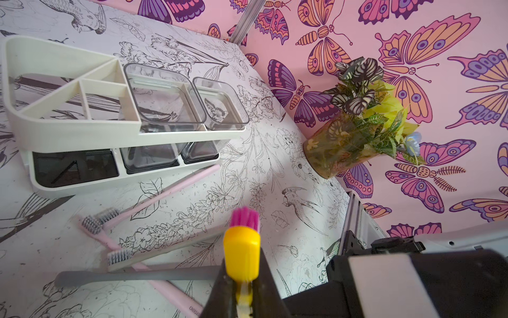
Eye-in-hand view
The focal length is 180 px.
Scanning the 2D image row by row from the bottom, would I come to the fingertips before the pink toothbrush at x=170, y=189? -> yes
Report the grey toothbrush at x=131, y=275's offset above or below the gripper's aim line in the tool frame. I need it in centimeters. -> down: 9.6 centimetres
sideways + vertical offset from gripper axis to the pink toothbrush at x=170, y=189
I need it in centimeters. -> left: 10.4 centimetres, down: 6.2 centimetres
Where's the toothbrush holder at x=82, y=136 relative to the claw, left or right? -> left
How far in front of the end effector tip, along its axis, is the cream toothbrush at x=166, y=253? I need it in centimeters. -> 7.5 centimetres
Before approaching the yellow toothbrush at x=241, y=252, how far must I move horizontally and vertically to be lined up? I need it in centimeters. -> left: 0.2 centimetres, up: 2.9 centimetres
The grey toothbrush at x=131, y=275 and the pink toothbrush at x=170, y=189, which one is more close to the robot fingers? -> the grey toothbrush
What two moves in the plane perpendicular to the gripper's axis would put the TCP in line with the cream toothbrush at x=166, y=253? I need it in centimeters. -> left: 9.3 centimetres, down: 10.0 centimetres
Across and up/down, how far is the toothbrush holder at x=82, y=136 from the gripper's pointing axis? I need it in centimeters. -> left: 12.3 centimetres, up: 4.0 centimetres
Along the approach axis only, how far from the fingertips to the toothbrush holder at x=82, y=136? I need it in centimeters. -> 6.4 centimetres
